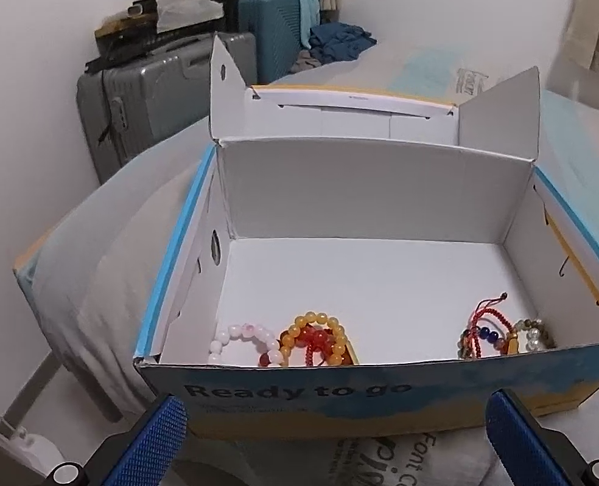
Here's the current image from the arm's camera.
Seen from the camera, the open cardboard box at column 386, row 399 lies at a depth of 198 mm.
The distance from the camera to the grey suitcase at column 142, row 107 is 702 mm.
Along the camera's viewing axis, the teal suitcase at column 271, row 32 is 981 mm out.
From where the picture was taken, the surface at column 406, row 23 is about 1187 mm away.
